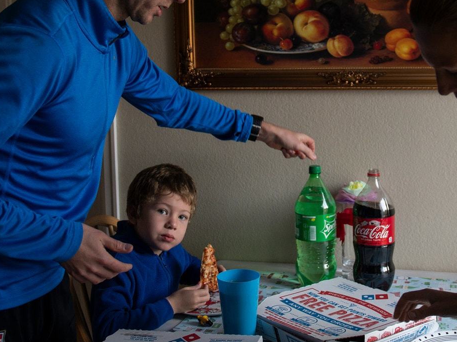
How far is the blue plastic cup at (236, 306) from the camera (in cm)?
127.7
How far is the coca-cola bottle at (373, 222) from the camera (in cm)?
180.7
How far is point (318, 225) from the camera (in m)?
1.988
